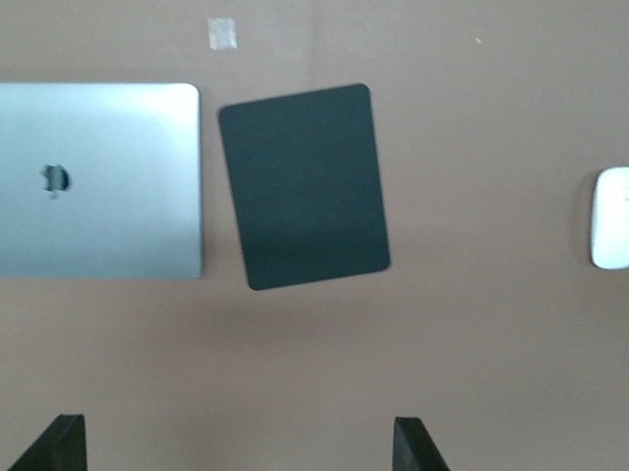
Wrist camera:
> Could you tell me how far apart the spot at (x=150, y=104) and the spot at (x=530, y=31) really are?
Approximately 39.7 centimetres.
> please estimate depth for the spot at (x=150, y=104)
Approximately 52.8 centimetres.
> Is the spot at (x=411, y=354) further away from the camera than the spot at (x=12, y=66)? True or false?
True.
